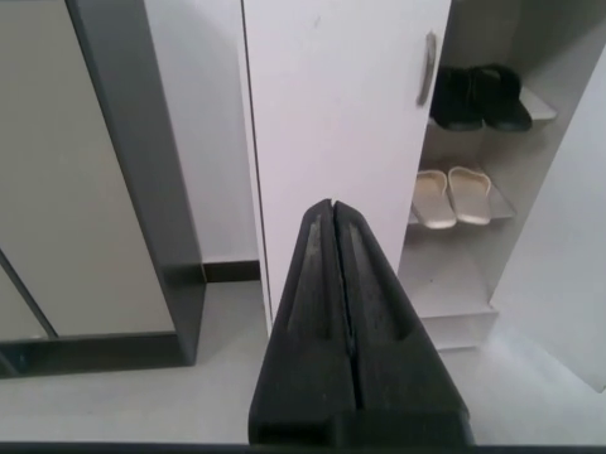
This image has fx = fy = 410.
Query: Is the spot at pixel (404,160) nearer to the camera than the spot at pixel (456,206), or the other way round?
Result: spot at pixel (404,160)
Query: Depth of the spot at pixel (568,145) from the viewer in mm? A rough figure will do. Number only.
Result: 604
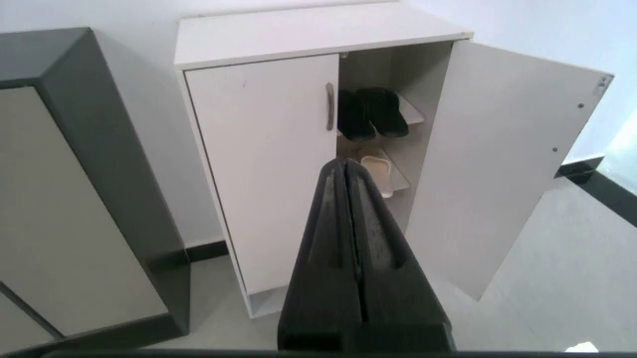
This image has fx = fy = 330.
Query: Is the spot at pixel (41,68) nearer to the camera than the spot at pixel (619,262), or the other way round?
Result: spot at pixel (41,68)
Query: Depth of the spot at pixel (477,65) from the viewer in mm? A rough figure will do. Number only.
Result: 556
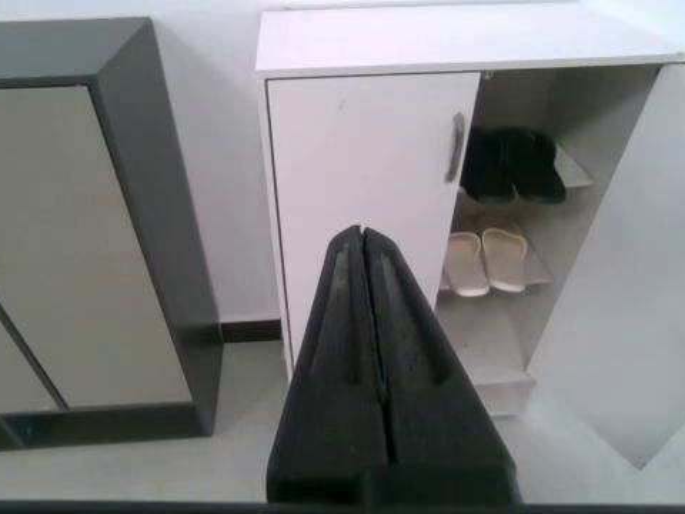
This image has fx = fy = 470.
Query: Is the spot at pixel (592,214) nearer to the camera than the spot at pixel (414,176), or the other way round?
Result: spot at pixel (414,176)
Query: Depth of the spot at pixel (146,183) from the viewer in mm? A rough figure will do. Number only.
Result: 629
